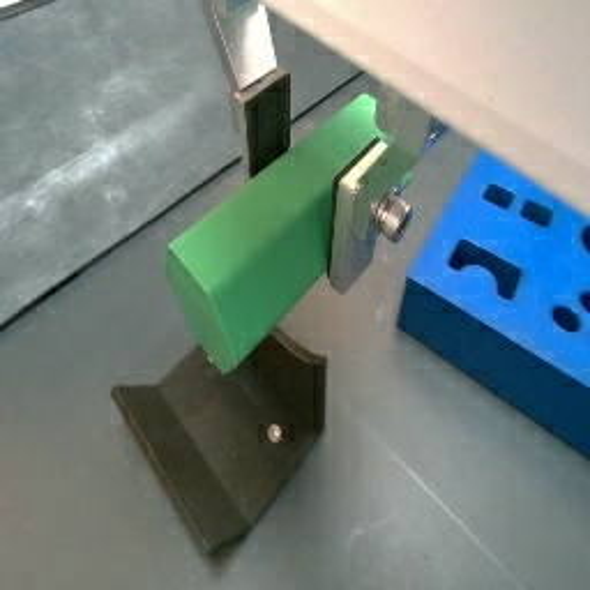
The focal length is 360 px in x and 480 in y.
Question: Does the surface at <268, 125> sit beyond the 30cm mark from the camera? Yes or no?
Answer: no

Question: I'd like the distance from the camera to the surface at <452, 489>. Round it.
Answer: About 25cm.

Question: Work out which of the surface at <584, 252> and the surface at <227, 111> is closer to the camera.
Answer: The surface at <584, 252> sits closer.

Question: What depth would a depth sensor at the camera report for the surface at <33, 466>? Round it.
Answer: The depth is 27cm.

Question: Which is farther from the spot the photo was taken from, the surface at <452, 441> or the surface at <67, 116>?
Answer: The surface at <67, 116> is the more distant one.

